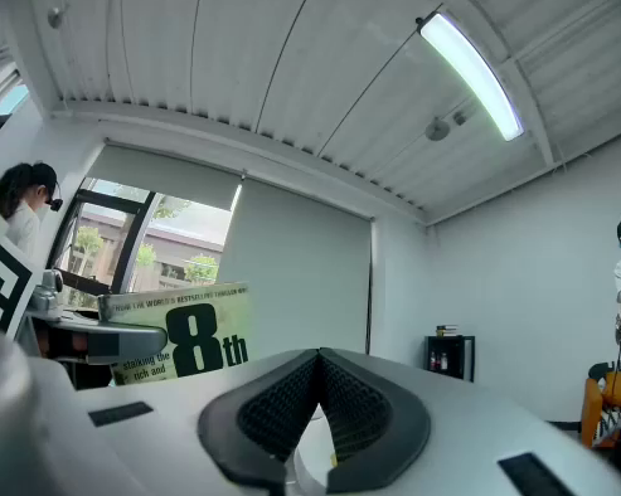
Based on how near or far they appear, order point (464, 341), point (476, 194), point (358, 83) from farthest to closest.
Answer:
point (476, 194), point (464, 341), point (358, 83)

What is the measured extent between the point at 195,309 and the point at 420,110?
6.985 ft

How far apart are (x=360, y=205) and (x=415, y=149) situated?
0.96 meters

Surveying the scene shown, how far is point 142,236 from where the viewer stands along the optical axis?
1684mm

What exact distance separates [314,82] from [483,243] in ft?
9.05

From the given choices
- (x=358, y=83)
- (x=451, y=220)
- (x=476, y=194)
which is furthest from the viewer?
(x=451, y=220)

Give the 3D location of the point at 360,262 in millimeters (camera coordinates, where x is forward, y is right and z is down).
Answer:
(2358, 640, 182)

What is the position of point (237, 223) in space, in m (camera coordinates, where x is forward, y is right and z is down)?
(1.853, -0.733, -0.249)

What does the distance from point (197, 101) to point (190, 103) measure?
0.288 feet

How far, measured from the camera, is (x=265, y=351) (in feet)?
5.20

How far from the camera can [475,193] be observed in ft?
6.81

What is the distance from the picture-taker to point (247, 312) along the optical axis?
0.22 metres

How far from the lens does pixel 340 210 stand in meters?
2.48

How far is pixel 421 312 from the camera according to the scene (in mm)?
2288

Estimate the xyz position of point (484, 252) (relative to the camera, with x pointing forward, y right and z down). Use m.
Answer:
(1.993, 2.323, 0.034)

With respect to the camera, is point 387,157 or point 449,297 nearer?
point 387,157

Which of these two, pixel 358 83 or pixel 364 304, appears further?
pixel 364 304

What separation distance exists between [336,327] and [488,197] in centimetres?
259.7

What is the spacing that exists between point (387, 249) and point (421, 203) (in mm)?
1102

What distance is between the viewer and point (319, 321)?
1889 mm

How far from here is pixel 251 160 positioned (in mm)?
1934

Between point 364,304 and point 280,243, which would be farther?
point 364,304

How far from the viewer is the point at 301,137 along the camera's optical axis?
192.9 centimetres
